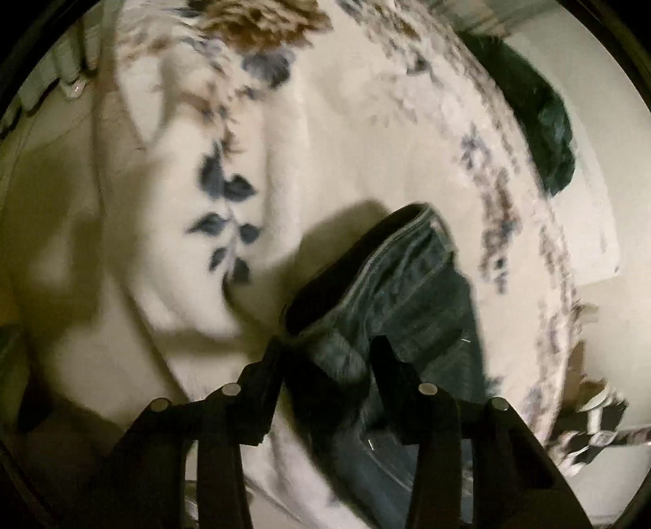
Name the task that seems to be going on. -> Handling or picking up clothing
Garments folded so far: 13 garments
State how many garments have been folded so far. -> 13 garments have been folded so far.
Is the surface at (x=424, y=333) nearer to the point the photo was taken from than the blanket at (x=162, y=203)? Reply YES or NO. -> NO
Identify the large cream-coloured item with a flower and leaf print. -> It is a soft-looking blanket.
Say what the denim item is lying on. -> A floral blanket
